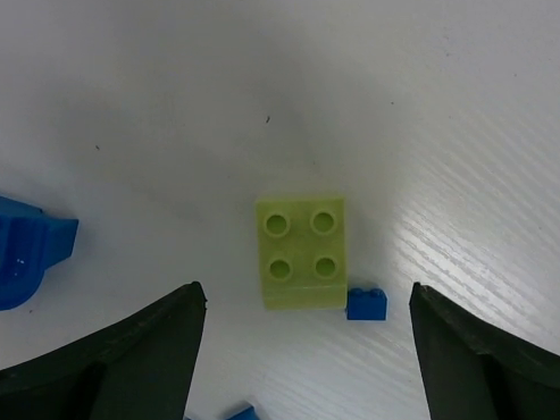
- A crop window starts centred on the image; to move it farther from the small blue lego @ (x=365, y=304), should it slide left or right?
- left
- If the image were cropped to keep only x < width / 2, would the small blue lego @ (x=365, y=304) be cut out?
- yes
